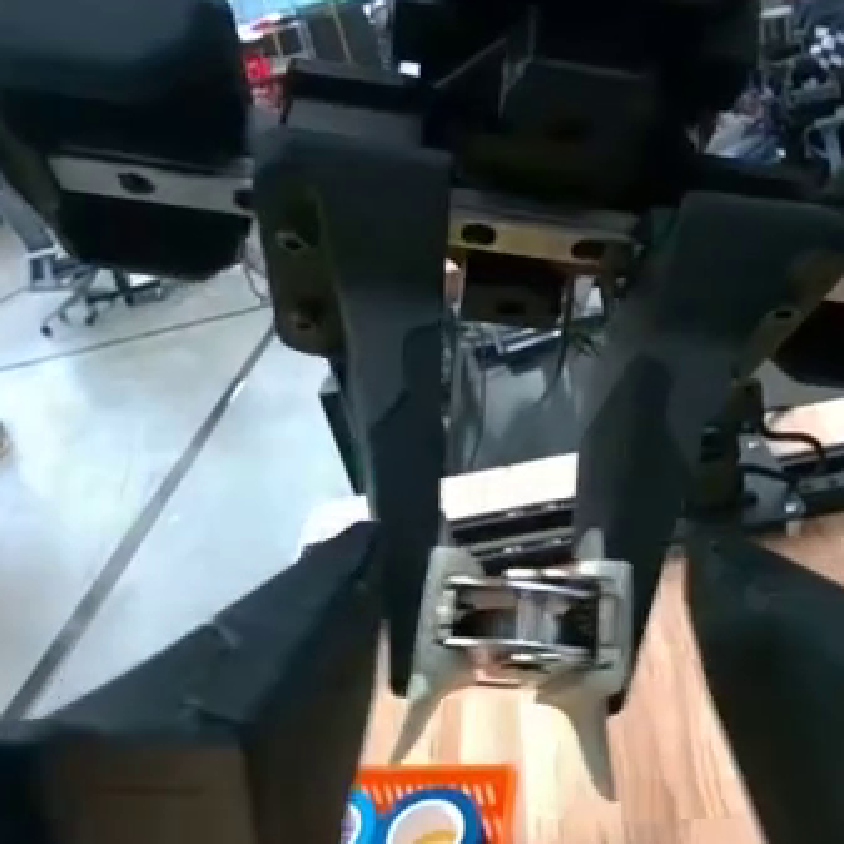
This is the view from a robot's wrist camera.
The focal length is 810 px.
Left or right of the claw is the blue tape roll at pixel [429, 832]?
Left.

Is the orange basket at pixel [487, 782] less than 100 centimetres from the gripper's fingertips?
Yes.

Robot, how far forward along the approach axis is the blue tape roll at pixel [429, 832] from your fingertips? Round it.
0.24 metres.

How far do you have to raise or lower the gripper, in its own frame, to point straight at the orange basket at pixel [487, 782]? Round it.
Down 0.29 metres.

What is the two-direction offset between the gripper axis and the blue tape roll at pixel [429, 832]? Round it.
Left 0.03 metres, down 0.30 metres.

